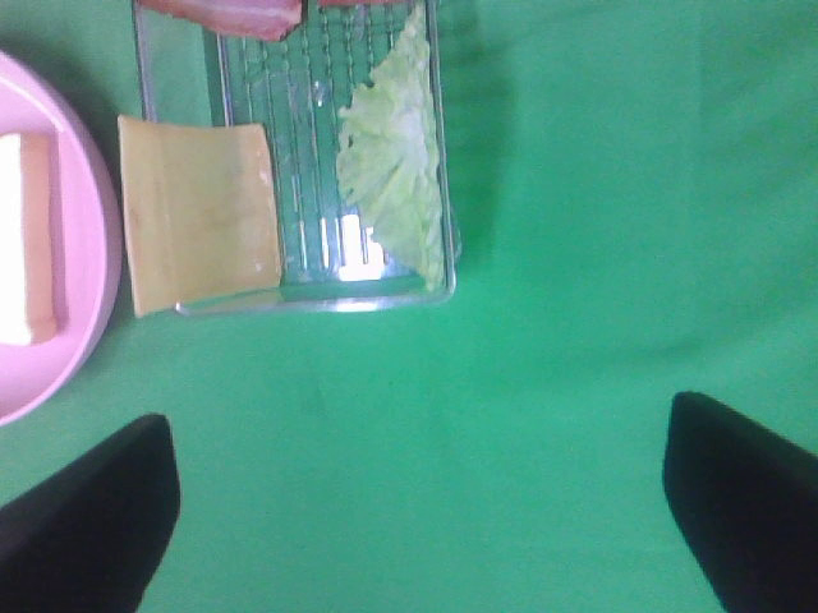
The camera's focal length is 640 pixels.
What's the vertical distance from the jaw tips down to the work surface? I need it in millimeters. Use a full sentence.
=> The tool tip's height over the work surface is 195 mm.
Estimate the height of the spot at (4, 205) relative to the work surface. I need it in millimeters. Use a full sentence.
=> Relative to the work surface, the height of the spot at (4, 205) is 27 mm.
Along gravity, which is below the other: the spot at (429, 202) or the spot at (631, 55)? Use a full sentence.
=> The one that's lower is the spot at (631, 55).
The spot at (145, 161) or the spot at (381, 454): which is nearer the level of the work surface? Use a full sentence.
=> Of the spot at (145, 161) and the spot at (381, 454), the spot at (381, 454) is lower.
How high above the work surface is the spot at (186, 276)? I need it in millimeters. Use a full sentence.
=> The spot at (186, 276) is 44 mm above the work surface.
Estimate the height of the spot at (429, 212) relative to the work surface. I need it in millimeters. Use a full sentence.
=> Measured up from the work surface, the spot at (429, 212) is at 30 mm.
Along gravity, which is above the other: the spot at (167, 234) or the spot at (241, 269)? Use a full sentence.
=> Of the spot at (167, 234) and the spot at (241, 269), the spot at (167, 234) is higher.
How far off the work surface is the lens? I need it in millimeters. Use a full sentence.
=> The lens's height over the work surface is 309 mm.
